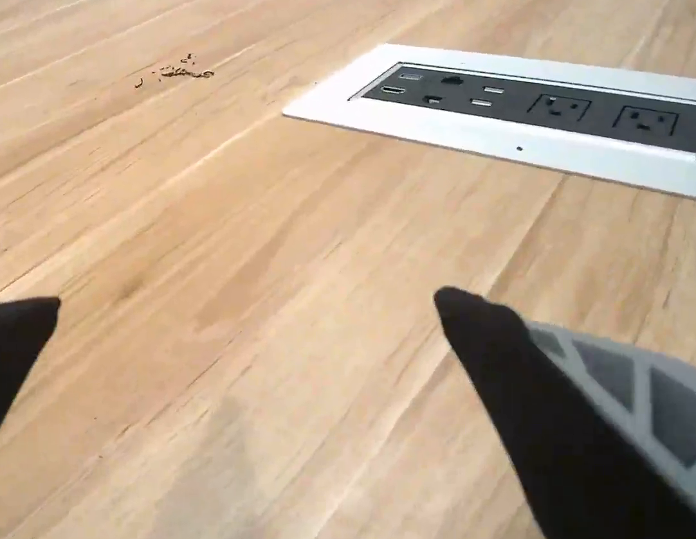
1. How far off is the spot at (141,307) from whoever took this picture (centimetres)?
23.6
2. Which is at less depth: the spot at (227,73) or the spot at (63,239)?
spot at (63,239)
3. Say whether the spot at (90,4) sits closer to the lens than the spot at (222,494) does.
Nope.
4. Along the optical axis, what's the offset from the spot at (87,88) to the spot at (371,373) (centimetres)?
-23.0
